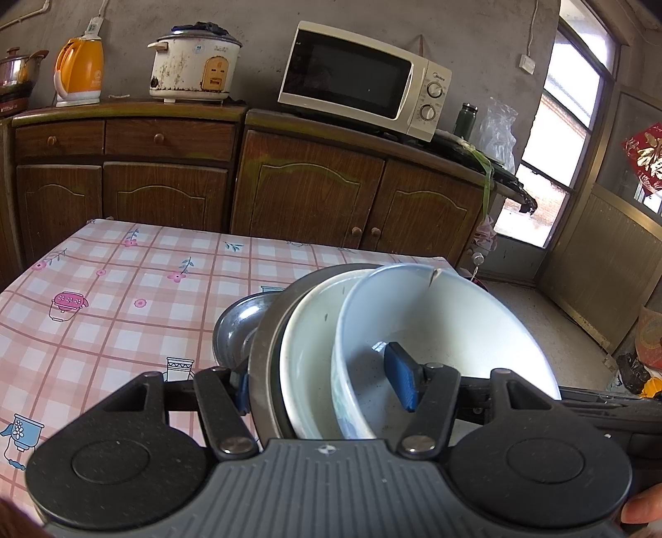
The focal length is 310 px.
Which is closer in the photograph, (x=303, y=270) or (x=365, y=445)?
(x=365, y=445)

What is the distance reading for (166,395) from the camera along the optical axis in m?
0.082

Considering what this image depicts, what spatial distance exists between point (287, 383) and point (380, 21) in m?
1.334

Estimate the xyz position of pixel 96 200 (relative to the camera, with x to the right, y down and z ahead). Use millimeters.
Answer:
(-635, -224, 647)

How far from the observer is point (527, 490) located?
0.040 meters

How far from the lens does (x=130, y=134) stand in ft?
1.934

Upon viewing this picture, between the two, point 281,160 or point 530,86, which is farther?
point 530,86

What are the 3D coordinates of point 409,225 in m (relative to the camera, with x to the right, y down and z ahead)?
(0.239, -0.167, 0.878)

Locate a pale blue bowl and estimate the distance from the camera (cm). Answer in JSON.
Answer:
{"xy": [447, 327], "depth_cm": 16.4}

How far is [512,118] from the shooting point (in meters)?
1.033

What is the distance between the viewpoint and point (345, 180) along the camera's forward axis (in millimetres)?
771

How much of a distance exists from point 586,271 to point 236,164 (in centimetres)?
228.7

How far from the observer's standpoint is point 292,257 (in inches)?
23.84

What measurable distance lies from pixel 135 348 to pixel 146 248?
0.796 ft

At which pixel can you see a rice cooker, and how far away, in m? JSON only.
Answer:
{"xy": [195, 62], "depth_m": 0.626}

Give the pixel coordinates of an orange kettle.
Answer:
[81, 70]

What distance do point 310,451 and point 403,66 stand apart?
90.0 cm

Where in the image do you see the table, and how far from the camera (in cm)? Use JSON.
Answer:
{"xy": [104, 298], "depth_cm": 37.2}

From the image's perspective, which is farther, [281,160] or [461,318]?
[281,160]

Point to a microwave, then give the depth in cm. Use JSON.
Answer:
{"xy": [364, 79], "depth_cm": 68.8}

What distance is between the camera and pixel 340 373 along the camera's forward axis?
0.095 metres

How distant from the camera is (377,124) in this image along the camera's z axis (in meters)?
0.764

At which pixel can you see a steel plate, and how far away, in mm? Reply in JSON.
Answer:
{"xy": [269, 339], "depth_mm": 113}
